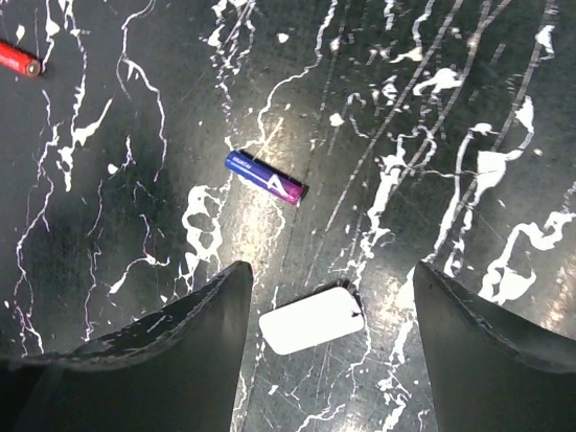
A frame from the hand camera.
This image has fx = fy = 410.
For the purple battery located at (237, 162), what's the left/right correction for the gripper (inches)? 2.0 in left
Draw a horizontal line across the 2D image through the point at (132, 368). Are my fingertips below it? no
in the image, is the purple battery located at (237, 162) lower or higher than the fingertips higher
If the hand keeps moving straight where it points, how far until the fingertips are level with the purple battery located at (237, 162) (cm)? approx. 7.9 cm
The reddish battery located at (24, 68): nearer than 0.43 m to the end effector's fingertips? yes
